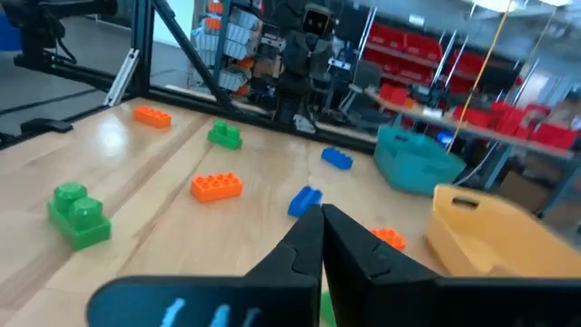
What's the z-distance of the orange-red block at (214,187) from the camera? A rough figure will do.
39cm.

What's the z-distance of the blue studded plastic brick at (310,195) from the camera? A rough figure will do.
43cm.

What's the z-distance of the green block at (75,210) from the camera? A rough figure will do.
27cm.

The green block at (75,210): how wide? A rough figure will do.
4cm.

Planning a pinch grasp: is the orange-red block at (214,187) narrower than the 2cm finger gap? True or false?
False.

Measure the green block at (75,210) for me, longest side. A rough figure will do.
7cm.

